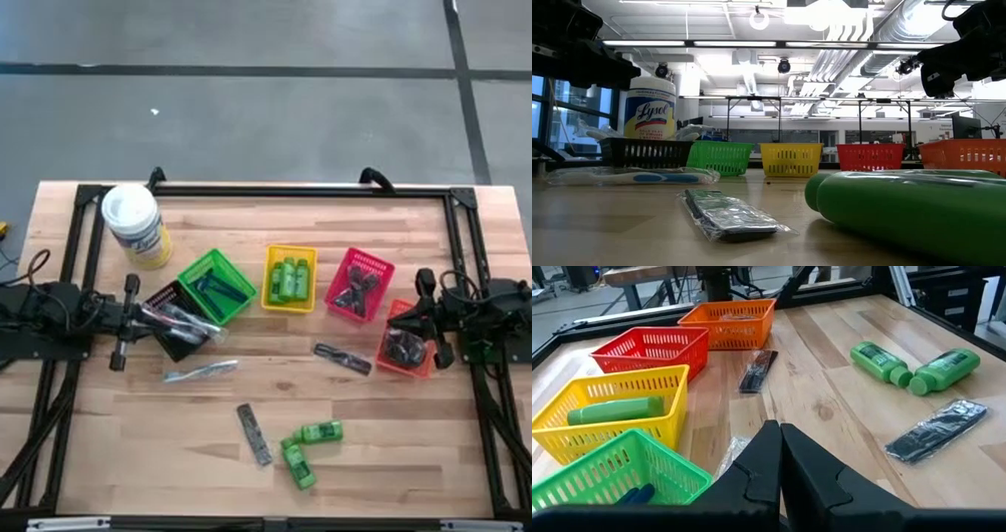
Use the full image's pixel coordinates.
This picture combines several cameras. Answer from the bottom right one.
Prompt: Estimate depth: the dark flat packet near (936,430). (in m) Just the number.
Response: 0.373

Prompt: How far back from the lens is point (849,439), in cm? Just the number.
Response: 38.0

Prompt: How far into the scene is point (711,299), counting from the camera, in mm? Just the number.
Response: 723

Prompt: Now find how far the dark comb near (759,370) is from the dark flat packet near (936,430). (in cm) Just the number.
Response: 28.6

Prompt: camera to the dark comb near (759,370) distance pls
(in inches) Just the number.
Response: 21.9

